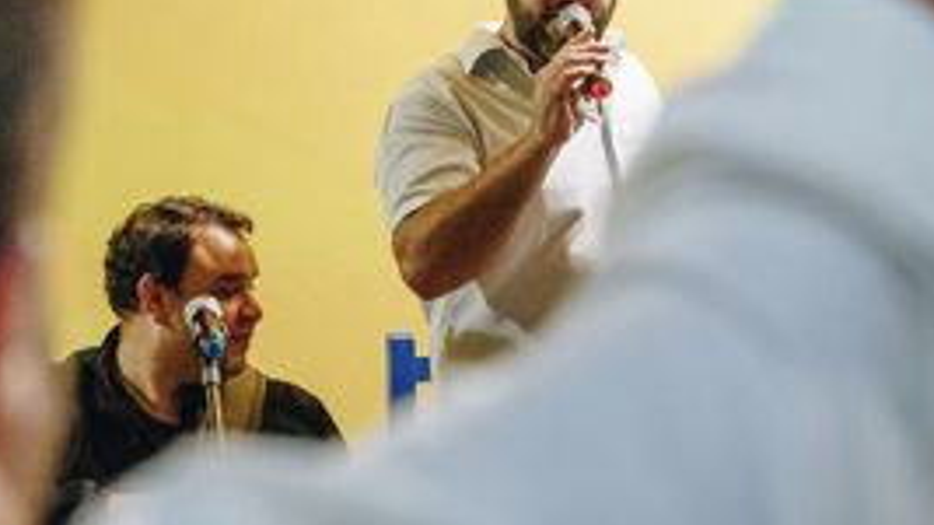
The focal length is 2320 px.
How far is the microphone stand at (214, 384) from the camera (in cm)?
406.2
